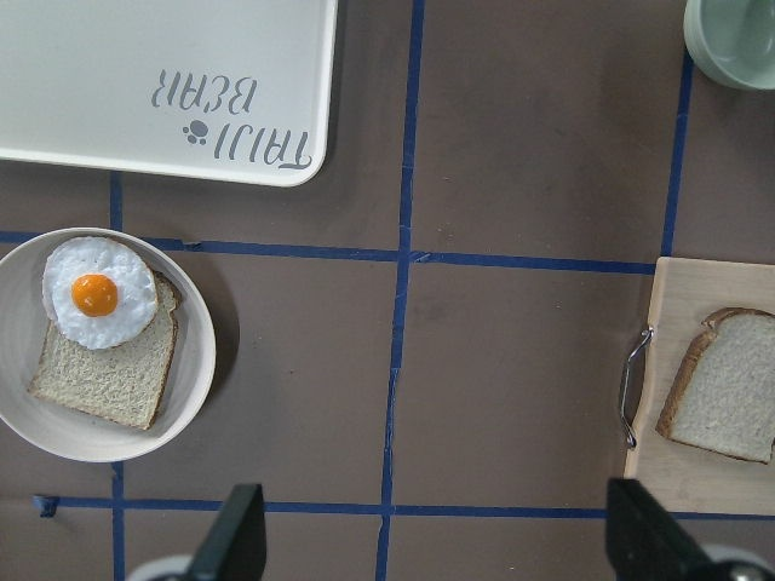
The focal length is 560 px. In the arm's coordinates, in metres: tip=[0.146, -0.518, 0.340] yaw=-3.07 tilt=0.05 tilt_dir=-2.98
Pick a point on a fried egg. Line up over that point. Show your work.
Fried egg: at (101, 301)
Where the gripper would land: (384, 323)
Gap right in the picture ≈ -0.227 m
Gap up in the picture ≈ 0.026 m
Picture right, in the arm's axes = (cos(yaw), sin(yaw)) = (cos(-3.07), sin(-3.07)) = (-0.997, -0.072)
Picture up, in the arm's axes = (-sin(yaw), cos(yaw)) = (0.072, -0.997)
Move = gap right × picture right + gap up × picture up = -0.227 × (-0.997, -0.072) + 0.026 × (0.072, -0.997) = (0.228, -0.010) m
Goal = tip + move = (0.146, -0.518) + (0.228, -0.010) = (0.374, -0.528) m
Distance to move = √(0.228² + (-0.010)²) = 0.228 m
Already lined up (within 0.02 m)? 0.228 ≥ 0.02, so no
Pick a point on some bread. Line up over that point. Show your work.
Bread: at (719, 404)
Where the gripper would land: (384, 323)
Gap right in the picture ≈ 0.300 m
Gap up in the picture ≈ -0.079 m
Picture right, in the arm's axes = (cos(yaw), sin(yaw)) = (cos(-3.07), sin(-3.07)) = (-0.997, -0.072)
Picture up, in the arm's axes = (-sin(yaw), cos(yaw)) = (0.072, -0.997)
Move = gap right × picture right + gap up × picture up = 0.300 × (-0.997, -0.072) + (-0.079) × (0.072, -0.997) = (-0.305, 0.057) m
Goal = tip + move = (0.146, -0.518) + (-0.305, 0.057) = (-0.159, -0.461) m
Distance to move = √((-0.305)² + 0.057²) = 0.310 m
Already lined up (within 0.02 m)? 0.310 ≥ 0.02, so no
